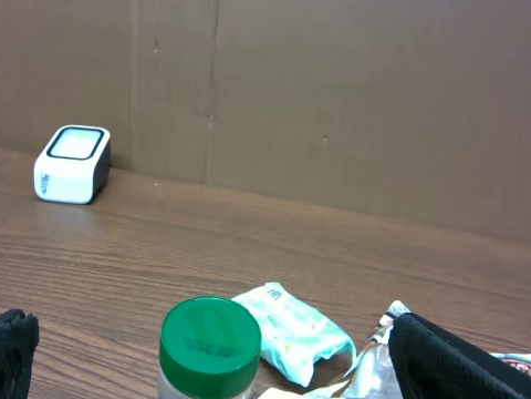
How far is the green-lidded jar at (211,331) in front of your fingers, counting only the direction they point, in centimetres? 10.0 cm
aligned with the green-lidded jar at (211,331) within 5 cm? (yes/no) no
